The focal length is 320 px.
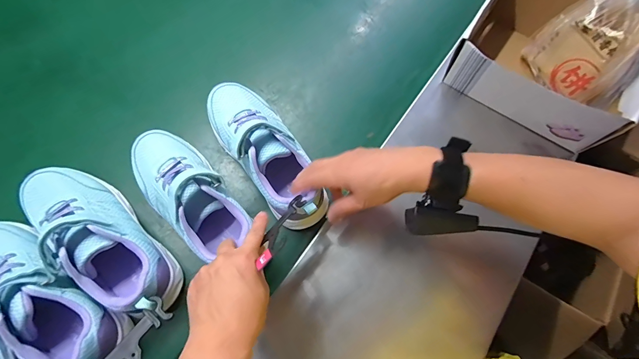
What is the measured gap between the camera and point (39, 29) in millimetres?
532

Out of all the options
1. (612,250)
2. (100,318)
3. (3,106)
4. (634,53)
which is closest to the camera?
(612,250)

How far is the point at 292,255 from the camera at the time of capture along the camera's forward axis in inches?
17.09

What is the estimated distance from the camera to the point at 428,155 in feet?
1.064

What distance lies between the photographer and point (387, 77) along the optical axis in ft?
1.712

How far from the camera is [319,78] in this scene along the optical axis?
1.731ft

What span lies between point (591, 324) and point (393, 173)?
2.070ft

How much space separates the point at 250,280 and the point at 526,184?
0.266m

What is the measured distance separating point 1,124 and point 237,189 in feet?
1.206

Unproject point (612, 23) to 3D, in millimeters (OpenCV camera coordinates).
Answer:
(373, -199, 411)

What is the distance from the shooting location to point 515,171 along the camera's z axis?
299mm

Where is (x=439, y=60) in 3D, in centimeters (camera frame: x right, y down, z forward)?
(19.2, -19.1, 51.9)

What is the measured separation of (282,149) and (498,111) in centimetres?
33.7

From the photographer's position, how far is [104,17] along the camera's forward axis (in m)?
0.556

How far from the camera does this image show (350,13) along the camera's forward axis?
0.594 m

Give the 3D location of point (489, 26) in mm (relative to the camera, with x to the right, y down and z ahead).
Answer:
(292, -263, 556)

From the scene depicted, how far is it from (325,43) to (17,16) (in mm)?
519

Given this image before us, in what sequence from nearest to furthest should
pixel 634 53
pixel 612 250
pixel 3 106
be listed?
pixel 612 250
pixel 634 53
pixel 3 106

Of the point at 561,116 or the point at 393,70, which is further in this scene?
the point at 393,70

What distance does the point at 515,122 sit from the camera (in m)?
0.490

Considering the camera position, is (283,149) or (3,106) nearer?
(283,149)

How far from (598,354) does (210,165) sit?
3.524 ft

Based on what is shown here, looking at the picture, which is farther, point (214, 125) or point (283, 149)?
point (214, 125)
